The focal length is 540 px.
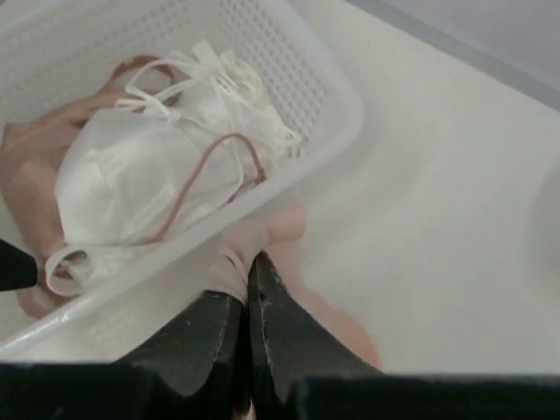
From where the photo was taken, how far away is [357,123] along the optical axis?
409 mm

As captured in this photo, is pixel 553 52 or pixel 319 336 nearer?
pixel 319 336

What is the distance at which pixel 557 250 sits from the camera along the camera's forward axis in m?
0.478

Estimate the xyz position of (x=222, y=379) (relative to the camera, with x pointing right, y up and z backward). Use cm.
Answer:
(-0.7, -2.1, -6.7)

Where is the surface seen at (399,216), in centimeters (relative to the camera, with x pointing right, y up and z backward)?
(10.9, -0.5, -49.1)

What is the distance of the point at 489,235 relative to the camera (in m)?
0.484

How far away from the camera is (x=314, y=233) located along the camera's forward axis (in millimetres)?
487

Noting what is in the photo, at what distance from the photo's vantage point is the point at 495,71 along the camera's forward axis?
544 mm

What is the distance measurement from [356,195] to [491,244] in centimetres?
12.6

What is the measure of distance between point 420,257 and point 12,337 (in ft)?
1.087

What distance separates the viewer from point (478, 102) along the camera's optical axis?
1.735ft

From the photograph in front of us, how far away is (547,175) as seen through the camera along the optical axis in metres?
0.502

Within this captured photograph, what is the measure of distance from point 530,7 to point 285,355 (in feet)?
1.657

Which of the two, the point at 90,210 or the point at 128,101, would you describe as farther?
the point at 128,101

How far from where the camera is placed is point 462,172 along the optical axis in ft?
1.656

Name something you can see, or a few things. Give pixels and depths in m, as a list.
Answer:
- white perforated basket [274,34]: 0.459 m

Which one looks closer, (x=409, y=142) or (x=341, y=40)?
(x=409, y=142)

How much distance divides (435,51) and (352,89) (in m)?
0.179
